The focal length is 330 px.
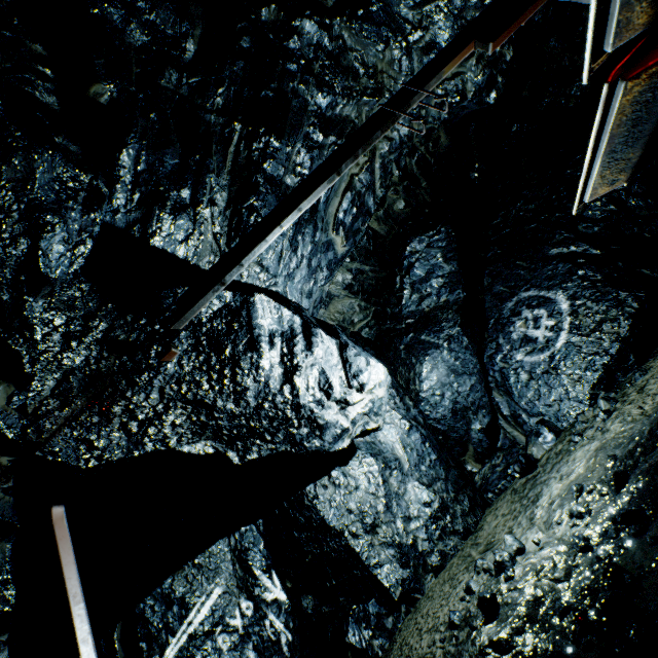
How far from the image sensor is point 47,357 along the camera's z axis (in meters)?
2.30

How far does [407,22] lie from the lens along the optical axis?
4629 millimetres

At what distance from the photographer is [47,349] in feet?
7.58

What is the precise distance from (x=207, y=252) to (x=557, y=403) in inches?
311

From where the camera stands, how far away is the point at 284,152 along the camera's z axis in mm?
4688

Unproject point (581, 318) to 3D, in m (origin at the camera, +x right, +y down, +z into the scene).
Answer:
(5.59, -0.24, 7.29)

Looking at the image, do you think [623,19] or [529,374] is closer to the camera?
[623,19]

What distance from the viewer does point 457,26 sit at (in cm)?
468

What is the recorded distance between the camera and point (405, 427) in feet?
26.6

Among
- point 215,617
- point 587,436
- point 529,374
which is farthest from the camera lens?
point 529,374

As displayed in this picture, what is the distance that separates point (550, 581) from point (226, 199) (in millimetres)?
5986

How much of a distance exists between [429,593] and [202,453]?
5.18m

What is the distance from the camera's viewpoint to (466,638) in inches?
145

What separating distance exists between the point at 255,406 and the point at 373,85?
5145mm

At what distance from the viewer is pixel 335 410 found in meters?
5.13

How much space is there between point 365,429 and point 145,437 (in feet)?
12.8

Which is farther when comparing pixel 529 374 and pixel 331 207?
pixel 529 374

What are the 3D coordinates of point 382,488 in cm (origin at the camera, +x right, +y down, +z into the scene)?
(115, 339, 698)

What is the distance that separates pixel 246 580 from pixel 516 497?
5301 millimetres

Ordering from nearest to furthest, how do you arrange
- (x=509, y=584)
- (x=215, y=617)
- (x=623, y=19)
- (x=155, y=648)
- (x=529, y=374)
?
(x=623, y=19) < (x=509, y=584) < (x=155, y=648) < (x=215, y=617) < (x=529, y=374)

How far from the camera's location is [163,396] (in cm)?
297

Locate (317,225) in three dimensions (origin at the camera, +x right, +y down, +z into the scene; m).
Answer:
(-0.21, -1.85, 5.88)

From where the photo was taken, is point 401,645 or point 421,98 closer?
point 421,98
